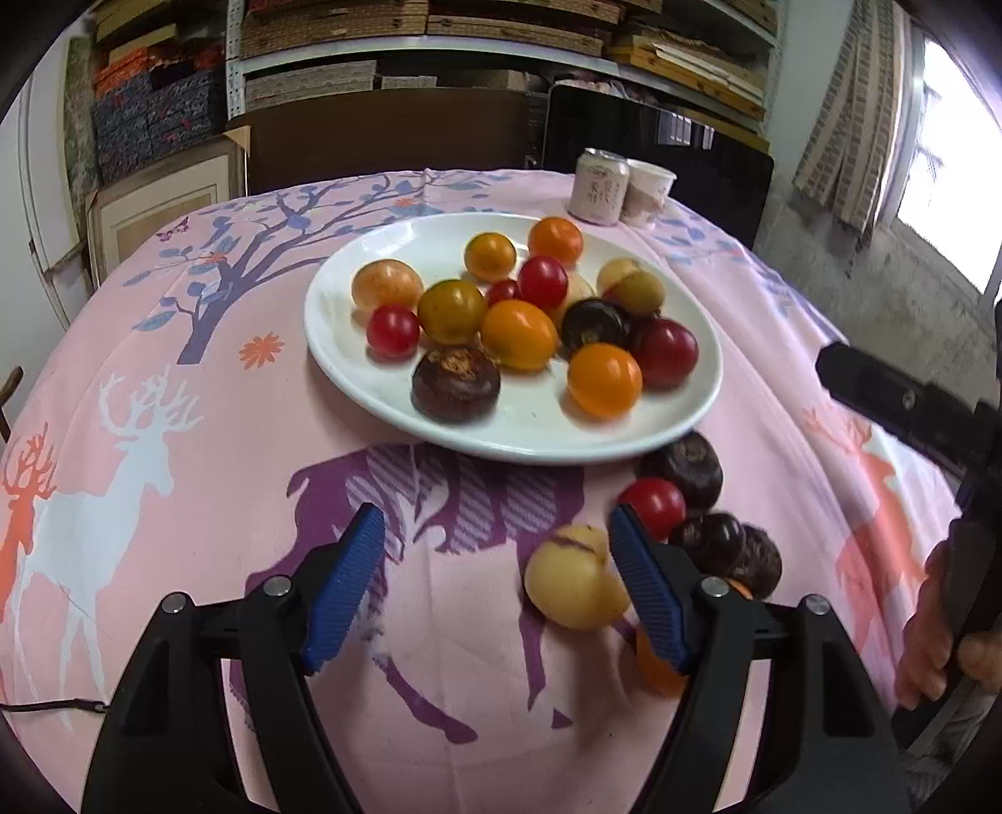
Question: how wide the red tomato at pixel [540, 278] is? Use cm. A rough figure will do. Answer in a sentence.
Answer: The real width of the red tomato at pixel [540, 278] is roughly 3 cm.

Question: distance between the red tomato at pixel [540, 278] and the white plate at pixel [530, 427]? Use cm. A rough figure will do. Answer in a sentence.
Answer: The estimated distance from the white plate at pixel [530, 427] to the red tomato at pixel [540, 278] is 8 cm.

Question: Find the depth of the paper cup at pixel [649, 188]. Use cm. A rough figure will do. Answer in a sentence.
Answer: The paper cup at pixel [649, 188] has a depth from the camera of 40 cm.

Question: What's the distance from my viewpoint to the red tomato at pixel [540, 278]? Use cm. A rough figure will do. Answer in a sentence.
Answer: From where the picture was taken, the red tomato at pixel [540, 278] is about 20 cm away.

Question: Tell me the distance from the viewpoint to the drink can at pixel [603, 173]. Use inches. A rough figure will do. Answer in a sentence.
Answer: Along the camera's viewing axis, the drink can at pixel [603, 173] is 15 in out.

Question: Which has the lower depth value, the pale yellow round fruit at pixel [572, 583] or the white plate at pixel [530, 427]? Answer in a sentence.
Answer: Of the pale yellow round fruit at pixel [572, 583] and the white plate at pixel [530, 427], the one in front from the camera's view is the pale yellow round fruit.

